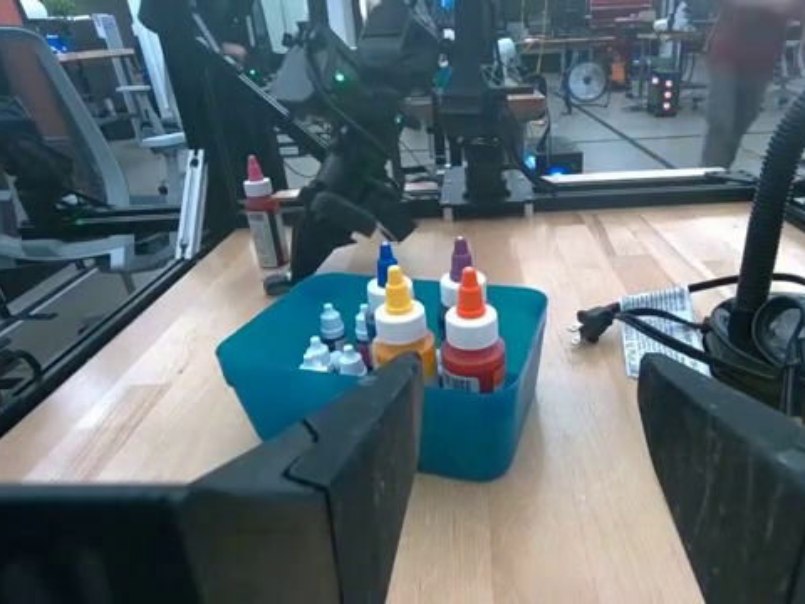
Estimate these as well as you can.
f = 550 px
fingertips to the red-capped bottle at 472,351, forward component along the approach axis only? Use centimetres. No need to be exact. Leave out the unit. 15
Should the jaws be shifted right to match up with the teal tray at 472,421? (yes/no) No
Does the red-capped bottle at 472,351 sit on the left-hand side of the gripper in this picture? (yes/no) Yes
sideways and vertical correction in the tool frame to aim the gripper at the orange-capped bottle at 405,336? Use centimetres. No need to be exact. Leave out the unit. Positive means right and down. (-5, 6)
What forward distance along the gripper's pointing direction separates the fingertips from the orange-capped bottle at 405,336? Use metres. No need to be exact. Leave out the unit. 0.16
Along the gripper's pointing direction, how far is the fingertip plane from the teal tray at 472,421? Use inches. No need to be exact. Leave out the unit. 6
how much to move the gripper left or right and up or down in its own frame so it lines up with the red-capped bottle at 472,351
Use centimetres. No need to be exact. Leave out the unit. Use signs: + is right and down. (-2, 6)
